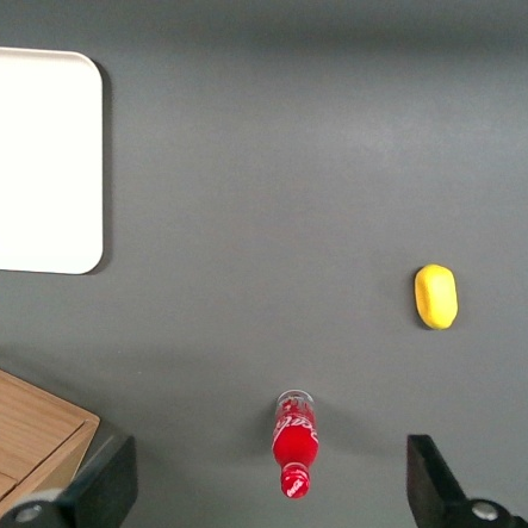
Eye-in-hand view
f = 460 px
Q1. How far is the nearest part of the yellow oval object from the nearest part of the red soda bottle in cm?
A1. 17

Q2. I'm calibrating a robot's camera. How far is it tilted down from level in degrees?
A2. 83

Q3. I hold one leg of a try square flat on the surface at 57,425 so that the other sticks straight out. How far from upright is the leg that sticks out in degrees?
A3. 89

